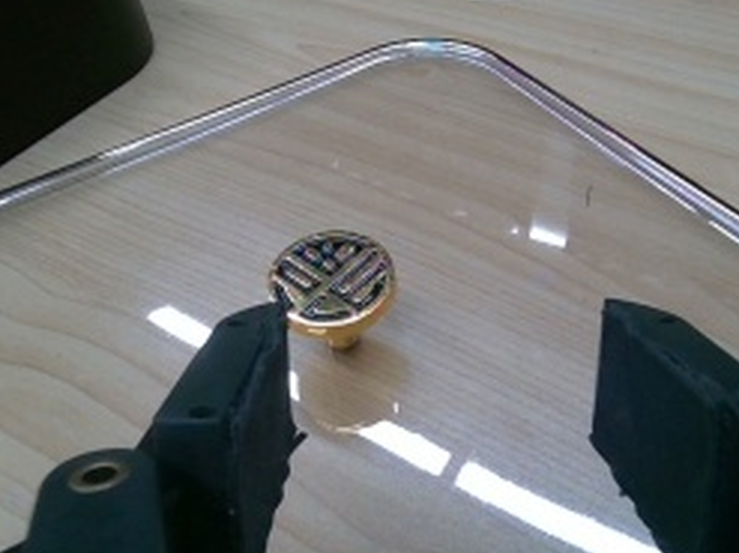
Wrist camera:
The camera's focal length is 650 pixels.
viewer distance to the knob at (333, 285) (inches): 6.4
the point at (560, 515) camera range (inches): 5.9
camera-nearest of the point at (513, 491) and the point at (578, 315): point at (513, 491)
